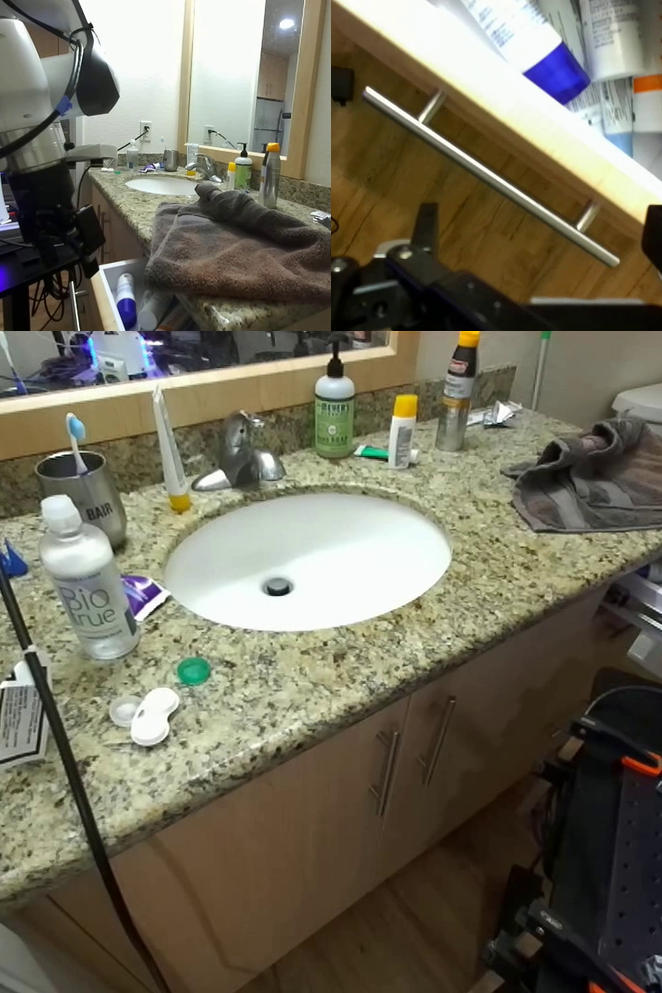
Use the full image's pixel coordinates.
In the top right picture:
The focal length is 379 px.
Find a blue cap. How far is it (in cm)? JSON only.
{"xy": [558, 76], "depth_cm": 25.9}
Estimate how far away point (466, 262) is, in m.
1.012
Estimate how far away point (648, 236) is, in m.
0.159
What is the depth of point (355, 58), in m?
0.907
